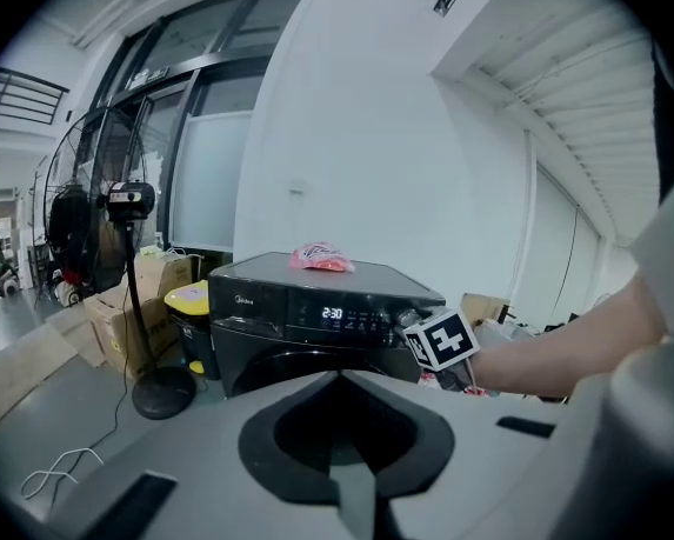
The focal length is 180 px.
the yellow bin at (184, 301) depth value ... 0.764 m
point (294, 128) farther than point (389, 274) by ... 0.307 m
lens-to-lit display at (333, 314) distance ... 0.368 m
